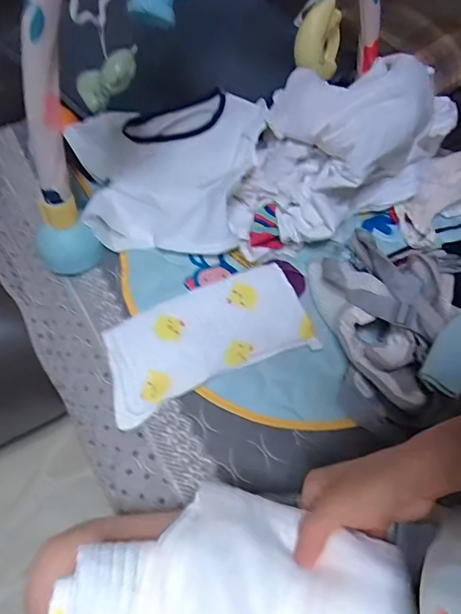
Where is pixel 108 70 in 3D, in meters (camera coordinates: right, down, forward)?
(-0.138, -0.269, 0.516)

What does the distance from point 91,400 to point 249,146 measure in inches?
16.83

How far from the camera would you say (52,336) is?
0.638 meters

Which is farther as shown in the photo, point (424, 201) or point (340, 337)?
point (424, 201)

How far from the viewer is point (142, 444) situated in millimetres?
530

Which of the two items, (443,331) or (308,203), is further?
(308,203)

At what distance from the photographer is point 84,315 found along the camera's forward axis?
630mm

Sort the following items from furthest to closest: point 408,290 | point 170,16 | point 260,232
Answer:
point 260,232, point 408,290, point 170,16

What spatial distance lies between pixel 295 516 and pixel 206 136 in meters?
0.545

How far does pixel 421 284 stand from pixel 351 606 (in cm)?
38.7

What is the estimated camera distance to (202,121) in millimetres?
704

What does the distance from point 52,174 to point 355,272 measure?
409 mm

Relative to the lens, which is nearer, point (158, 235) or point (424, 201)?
point (158, 235)

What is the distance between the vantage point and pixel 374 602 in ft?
1.031

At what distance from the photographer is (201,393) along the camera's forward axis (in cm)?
54.9

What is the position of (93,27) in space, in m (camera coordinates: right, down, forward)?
(-0.147, -0.300, 0.487)

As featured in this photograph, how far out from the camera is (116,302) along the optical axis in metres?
0.627

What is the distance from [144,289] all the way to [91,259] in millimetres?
94

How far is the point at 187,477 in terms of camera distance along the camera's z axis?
504 millimetres

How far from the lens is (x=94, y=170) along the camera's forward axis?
728mm

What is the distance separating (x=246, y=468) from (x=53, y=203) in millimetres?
413

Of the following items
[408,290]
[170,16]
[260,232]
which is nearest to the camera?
[170,16]

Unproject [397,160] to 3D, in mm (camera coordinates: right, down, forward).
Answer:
(253, -222, 690)
